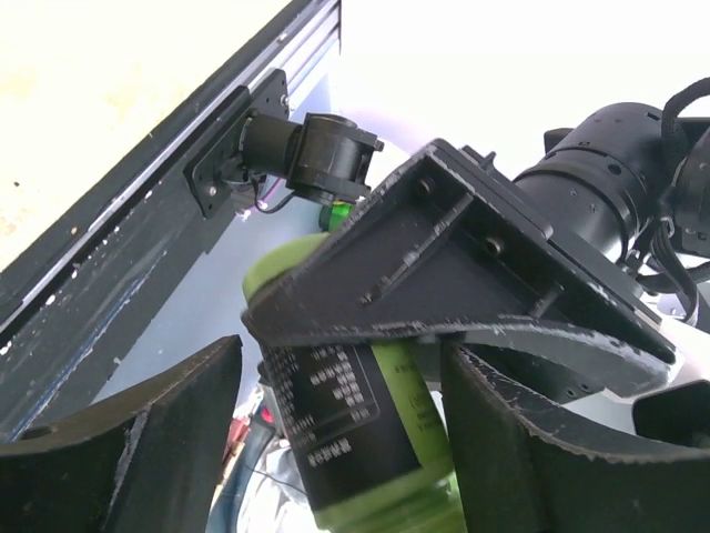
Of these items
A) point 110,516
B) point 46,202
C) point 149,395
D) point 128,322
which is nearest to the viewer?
point 110,516

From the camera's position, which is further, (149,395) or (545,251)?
(545,251)

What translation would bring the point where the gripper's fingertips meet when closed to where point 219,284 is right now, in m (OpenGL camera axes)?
(-0.169, 0.006, -0.387)

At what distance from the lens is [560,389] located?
0.568 feet

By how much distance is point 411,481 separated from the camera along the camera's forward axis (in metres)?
0.115

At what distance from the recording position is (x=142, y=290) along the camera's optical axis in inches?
15.47

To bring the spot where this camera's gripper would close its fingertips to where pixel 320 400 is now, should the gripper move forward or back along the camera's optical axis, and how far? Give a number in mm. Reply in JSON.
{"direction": "back", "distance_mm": 22}

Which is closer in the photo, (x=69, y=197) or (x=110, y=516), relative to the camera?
(x=110, y=516)

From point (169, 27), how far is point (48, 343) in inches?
10.13

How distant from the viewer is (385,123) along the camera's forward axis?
75.4cm

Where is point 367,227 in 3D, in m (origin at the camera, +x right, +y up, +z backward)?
(0.002, 0.014, -0.141)

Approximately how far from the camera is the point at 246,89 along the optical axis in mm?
466

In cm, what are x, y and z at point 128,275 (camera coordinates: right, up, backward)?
(-20.2, -0.5, -37.1)

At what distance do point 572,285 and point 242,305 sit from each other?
55.2 cm

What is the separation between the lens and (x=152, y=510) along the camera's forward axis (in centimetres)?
7.8

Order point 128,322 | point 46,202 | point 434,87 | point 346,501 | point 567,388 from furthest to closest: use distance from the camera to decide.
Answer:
point 434,87 > point 128,322 > point 46,202 > point 567,388 > point 346,501

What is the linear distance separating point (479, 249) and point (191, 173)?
340mm

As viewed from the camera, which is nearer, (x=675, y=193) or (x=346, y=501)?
(x=346, y=501)

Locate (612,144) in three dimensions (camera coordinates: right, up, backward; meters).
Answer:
(0.108, 0.054, -0.184)

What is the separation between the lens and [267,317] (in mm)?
127

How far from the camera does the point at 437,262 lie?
139 mm

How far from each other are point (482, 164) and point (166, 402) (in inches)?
4.81

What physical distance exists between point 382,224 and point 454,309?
0.118 ft

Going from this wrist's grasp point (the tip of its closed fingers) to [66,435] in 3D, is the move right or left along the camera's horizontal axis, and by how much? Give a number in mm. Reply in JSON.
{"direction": "left", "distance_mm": 36}

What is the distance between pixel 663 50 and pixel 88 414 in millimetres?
691

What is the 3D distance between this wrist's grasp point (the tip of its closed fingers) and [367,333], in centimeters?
2.5

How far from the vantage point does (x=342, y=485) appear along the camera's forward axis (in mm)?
118
